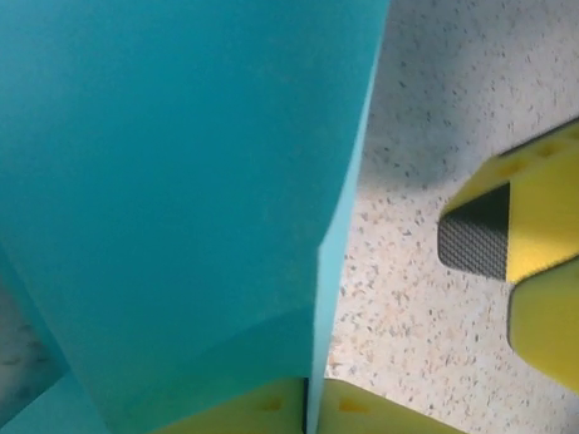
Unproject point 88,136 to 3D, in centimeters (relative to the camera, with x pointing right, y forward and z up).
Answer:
(-4.1, 10.0, 1.6)

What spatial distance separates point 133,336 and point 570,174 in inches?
4.69

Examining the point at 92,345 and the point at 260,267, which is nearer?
the point at 92,345

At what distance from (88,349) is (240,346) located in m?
0.04

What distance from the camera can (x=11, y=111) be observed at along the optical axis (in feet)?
0.30

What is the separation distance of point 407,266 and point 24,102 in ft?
0.46

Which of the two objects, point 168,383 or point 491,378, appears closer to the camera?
point 168,383

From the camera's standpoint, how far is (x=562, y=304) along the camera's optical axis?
0.266ft

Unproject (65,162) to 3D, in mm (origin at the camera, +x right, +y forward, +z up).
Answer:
(-44, 98, 11)

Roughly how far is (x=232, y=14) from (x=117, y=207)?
5.8 centimetres

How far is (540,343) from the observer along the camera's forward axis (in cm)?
8.5

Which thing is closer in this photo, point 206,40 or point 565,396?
point 206,40

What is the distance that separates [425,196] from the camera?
19.5cm

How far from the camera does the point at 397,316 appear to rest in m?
0.18

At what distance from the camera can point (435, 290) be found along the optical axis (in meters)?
0.20

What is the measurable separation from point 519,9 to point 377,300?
7.46 inches

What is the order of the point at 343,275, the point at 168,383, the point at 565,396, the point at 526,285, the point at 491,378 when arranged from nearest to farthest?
the point at 526,285
the point at 168,383
the point at 343,275
the point at 491,378
the point at 565,396

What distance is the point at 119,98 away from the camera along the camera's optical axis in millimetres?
105

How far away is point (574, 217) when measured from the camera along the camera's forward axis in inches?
5.25

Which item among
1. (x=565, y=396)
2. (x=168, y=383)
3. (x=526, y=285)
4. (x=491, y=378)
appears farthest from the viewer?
(x=565, y=396)

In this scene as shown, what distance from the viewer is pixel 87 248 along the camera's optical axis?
0.10 meters

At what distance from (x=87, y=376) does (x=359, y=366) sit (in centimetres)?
9.6

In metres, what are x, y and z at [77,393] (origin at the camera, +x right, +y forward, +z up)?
(-0.043, 0.100, -0.036)
